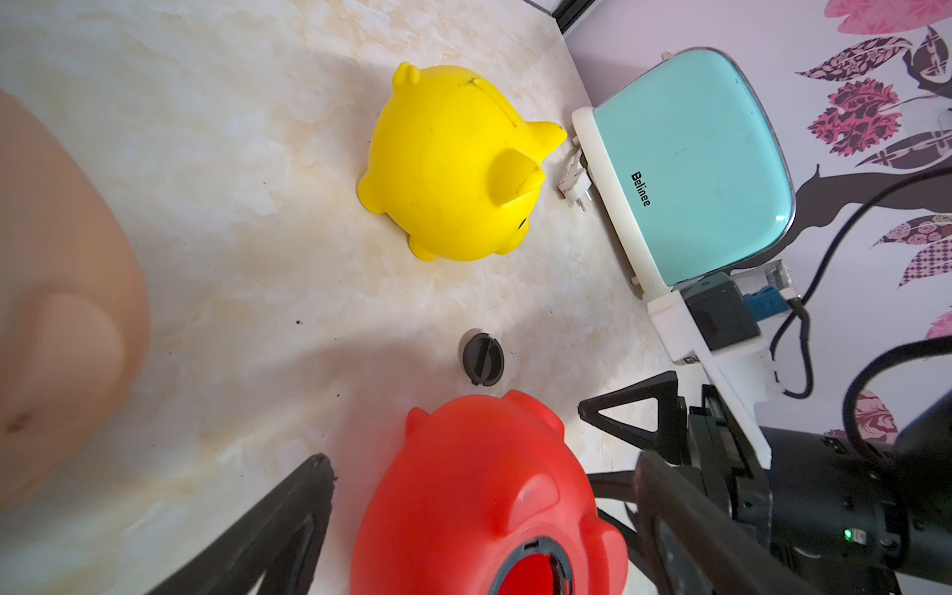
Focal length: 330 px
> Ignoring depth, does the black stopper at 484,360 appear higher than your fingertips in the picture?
Yes.
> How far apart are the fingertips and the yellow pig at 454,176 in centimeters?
14.0cm.
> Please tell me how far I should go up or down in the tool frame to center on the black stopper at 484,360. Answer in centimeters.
Down by 7.6cm.
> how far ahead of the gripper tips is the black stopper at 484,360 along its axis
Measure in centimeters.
14.1cm.
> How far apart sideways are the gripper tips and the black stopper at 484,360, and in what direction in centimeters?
Right by 0.4cm.
